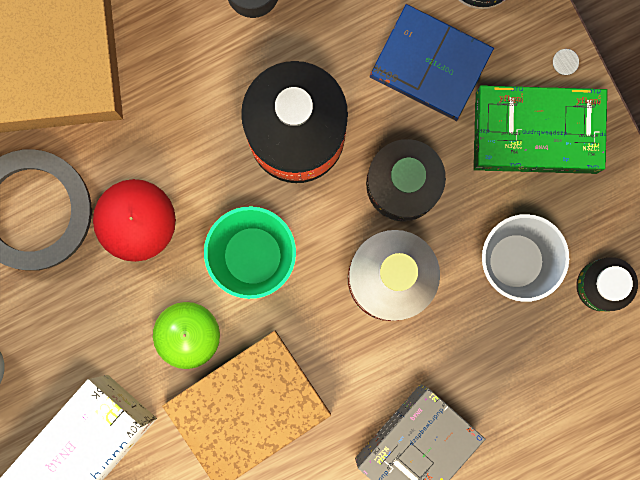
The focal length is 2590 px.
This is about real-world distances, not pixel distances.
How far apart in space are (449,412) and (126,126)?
422 millimetres

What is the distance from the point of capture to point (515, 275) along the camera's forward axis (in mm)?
2363

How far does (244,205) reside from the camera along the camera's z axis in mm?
2369

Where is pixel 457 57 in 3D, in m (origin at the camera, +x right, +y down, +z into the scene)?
(0.124, -0.165, 2.345)

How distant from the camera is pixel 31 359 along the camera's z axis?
7.756 ft

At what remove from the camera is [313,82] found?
2110 mm

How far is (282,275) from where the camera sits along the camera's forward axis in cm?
229.0

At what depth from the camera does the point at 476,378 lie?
236.4cm

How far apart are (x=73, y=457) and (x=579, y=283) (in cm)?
49.7

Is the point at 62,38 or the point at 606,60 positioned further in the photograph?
the point at 606,60

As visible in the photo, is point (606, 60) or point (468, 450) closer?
point (468, 450)

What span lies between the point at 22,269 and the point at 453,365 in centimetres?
40.1

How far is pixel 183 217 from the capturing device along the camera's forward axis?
2.368m

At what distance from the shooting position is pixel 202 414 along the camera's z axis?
230.2 cm

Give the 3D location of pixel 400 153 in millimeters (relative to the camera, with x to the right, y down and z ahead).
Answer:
(70, -75, 2254)

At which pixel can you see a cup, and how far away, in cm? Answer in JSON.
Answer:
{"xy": [249, 252], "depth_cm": 236.3}

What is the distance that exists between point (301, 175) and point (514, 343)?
0.881 feet

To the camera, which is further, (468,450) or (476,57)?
(476,57)
